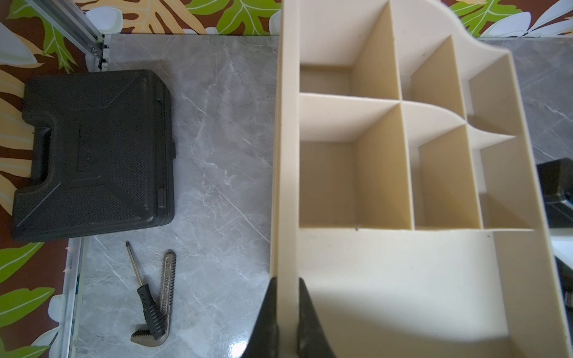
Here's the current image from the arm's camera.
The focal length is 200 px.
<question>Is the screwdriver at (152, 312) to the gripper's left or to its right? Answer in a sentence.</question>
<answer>Aligning the TCP with the screwdriver at (152, 312) requires a shift to the left.</answer>
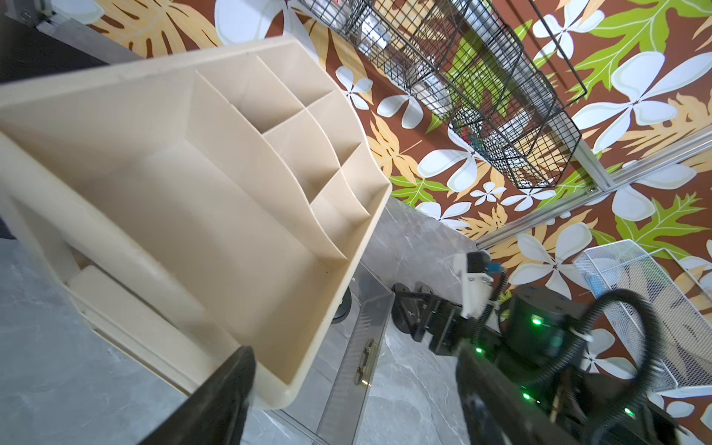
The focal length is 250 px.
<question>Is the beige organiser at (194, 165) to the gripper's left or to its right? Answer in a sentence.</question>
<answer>Aligning the TCP with the beige organiser at (194, 165) requires a shift to the left.</answer>
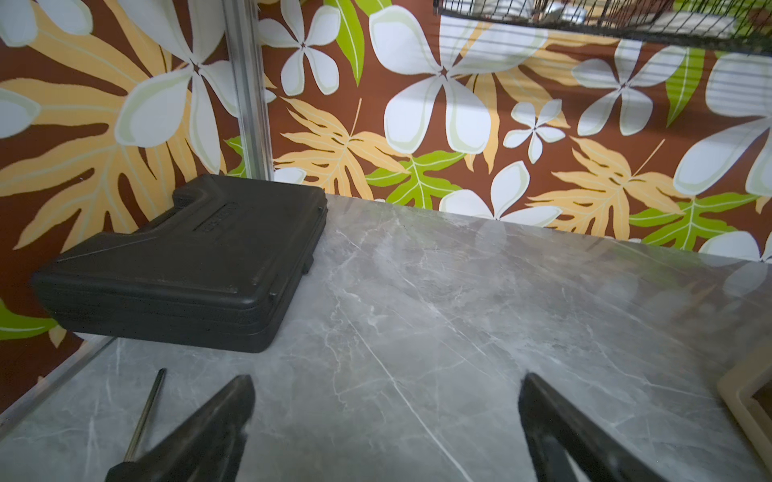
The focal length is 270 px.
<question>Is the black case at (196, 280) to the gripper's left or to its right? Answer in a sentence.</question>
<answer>Aligning the TCP with the black case at (196, 280) requires a shift to the left.</answer>
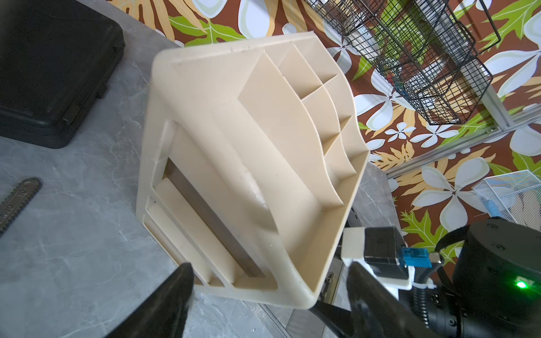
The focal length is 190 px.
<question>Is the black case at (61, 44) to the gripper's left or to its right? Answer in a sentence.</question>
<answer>Aligning the TCP with the black case at (61, 44) requires a shift to the left.</answer>
